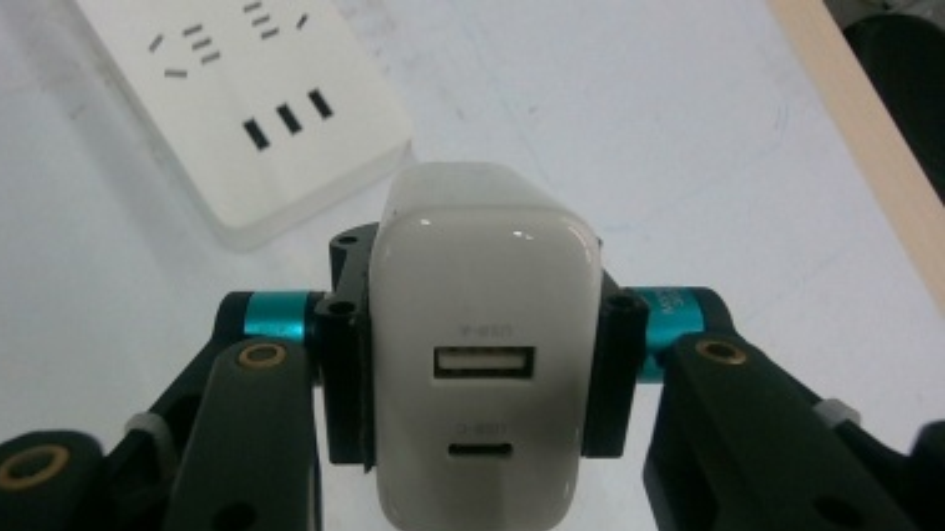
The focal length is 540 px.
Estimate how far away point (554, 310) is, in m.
0.081
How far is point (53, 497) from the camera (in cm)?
5.2
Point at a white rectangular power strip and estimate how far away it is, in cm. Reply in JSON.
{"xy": [250, 100], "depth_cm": 20.3}
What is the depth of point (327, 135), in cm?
20.8
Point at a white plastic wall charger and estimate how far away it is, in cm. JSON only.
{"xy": [482, 375], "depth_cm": 8.5}
